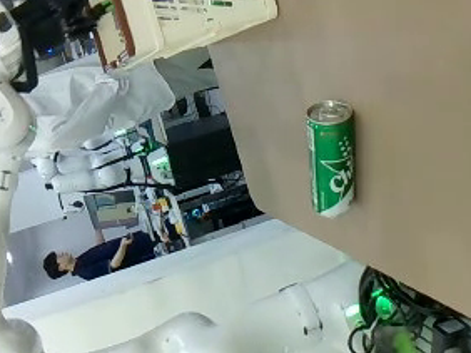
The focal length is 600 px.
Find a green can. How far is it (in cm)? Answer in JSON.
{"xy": [331, 156], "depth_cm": 66.7}
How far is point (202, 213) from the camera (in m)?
3.850
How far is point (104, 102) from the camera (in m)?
1.970
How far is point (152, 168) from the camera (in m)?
3.319
